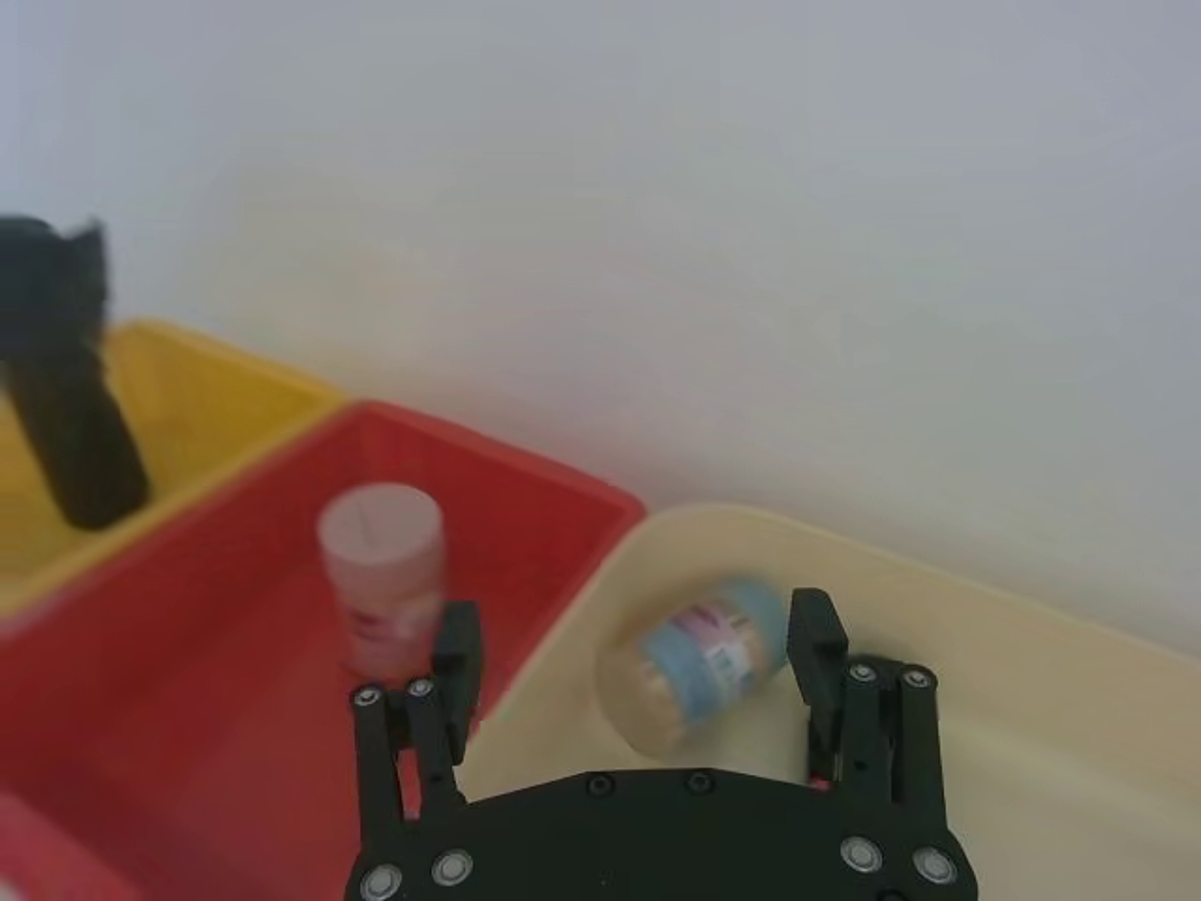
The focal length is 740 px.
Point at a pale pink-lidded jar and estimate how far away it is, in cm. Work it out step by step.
Position in the image: (381, 539)
Opposite edges: (333, 581), (441, 581)
Apparent size = 441 - 333 = 108 px
Actual size ≈ 4.0 cm
Distance = focal length × actual size / apparent size = 740 × 4.0 / 108 = 27.4 cm
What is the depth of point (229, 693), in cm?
29.4
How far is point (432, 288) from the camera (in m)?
0.37
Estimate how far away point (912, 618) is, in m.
0.26
